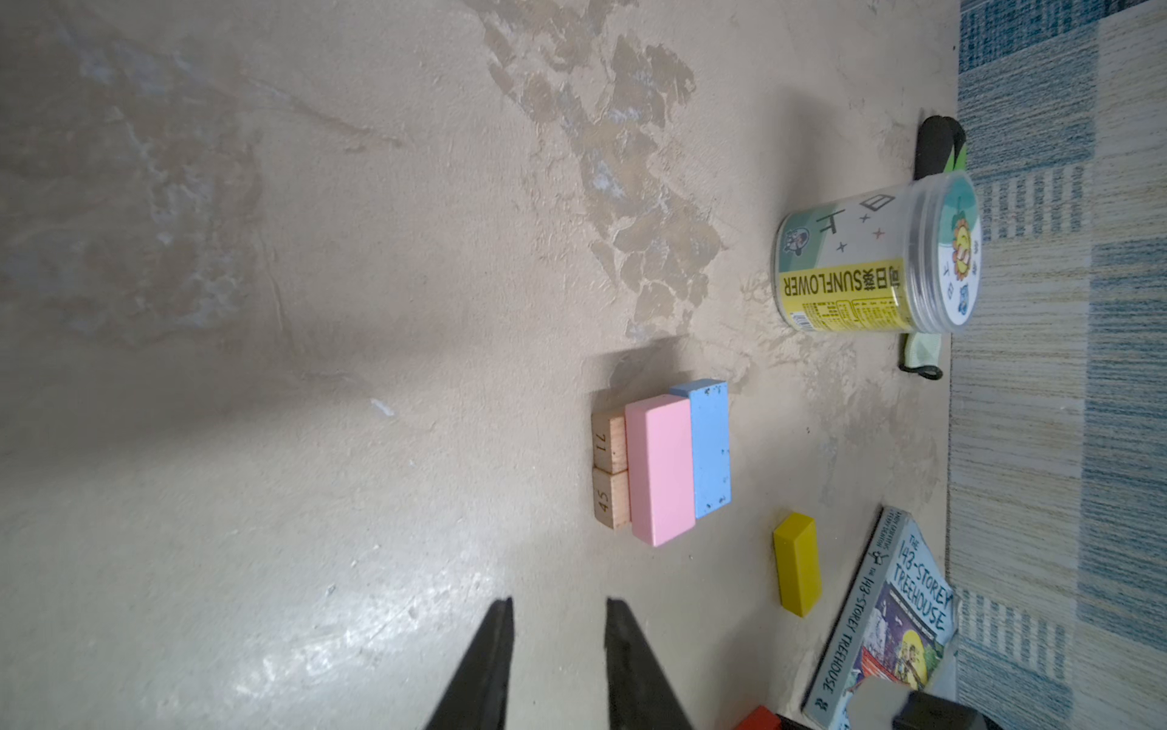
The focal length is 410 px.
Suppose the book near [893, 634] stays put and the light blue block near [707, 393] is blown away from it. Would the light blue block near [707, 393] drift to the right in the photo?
no
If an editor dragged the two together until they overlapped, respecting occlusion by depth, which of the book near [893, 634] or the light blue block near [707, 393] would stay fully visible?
the light blue block
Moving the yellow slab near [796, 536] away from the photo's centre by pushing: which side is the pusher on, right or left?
left
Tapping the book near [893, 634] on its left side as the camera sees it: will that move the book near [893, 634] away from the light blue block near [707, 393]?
yes
